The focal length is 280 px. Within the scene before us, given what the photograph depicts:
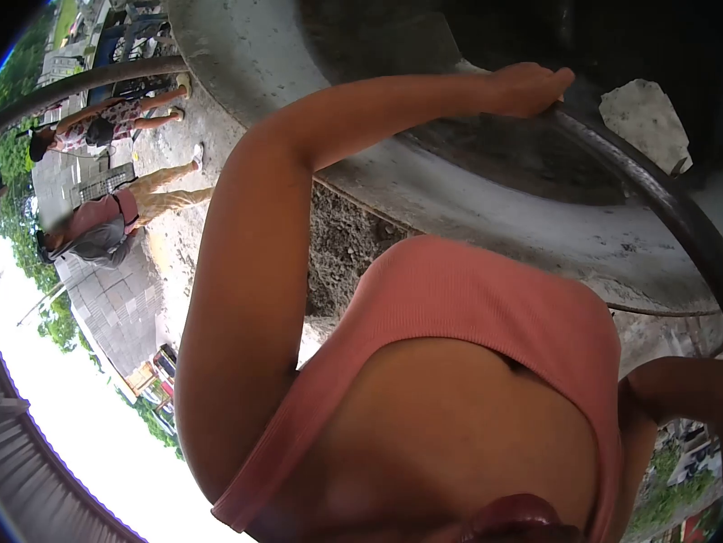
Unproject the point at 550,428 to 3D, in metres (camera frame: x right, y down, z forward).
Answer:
(0.117, 0.095, 0.121)

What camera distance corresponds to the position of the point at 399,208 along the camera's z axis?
0.960ft

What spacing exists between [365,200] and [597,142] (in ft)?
0.780

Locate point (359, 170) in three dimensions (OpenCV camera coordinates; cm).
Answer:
(-0.3, -12.7, 33.2)

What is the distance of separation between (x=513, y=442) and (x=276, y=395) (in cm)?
13.9

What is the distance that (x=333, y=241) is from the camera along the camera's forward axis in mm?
1390

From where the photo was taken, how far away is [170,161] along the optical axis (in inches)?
82.70

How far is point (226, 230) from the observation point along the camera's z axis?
0.168 m

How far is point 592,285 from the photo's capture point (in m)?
0.224

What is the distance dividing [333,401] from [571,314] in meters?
0.172

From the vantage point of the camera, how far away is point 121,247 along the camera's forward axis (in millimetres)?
1221

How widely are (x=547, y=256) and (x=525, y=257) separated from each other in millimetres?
40

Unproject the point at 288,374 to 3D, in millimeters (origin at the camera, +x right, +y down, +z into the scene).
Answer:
(-45, 61, 155)

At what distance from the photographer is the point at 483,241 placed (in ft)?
0.897

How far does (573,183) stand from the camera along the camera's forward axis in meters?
0.516

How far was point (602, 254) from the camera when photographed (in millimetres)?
281

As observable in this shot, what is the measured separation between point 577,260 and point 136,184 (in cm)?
207.8
